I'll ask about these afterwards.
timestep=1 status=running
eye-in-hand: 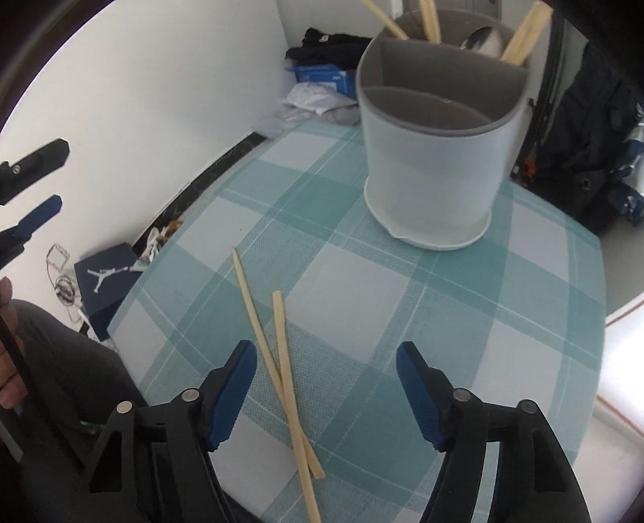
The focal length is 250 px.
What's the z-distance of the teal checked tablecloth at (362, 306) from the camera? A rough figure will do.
approximately 7 inches
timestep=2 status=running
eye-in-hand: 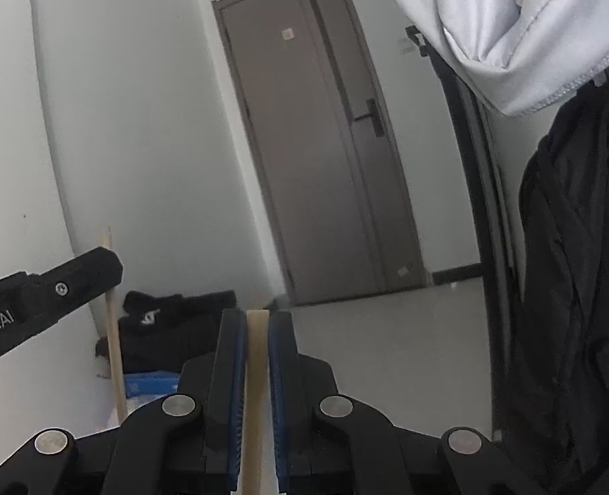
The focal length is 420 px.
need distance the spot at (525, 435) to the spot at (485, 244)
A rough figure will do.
approximately 21 inches
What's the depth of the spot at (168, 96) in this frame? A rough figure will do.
approximately 72 inches
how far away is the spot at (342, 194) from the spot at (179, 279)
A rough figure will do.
approximately 43 inches
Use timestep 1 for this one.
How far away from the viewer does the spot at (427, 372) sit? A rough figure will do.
approximately 3 inches
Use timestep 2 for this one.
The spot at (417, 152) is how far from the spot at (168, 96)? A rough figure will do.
approximately 53 inches
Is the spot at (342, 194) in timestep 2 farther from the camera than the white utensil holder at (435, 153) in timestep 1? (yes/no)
yes
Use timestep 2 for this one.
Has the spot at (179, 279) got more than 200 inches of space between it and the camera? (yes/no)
no
